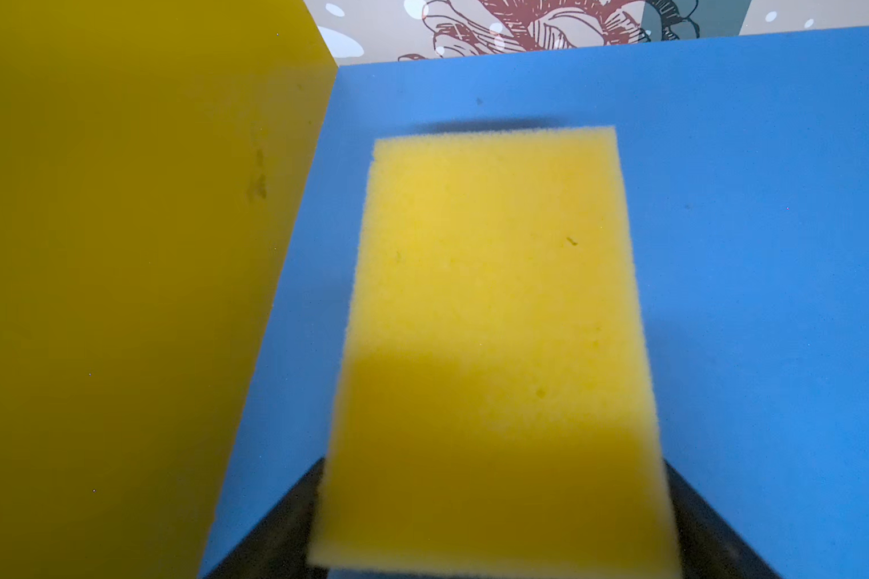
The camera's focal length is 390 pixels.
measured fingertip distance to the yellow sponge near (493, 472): 23 mm
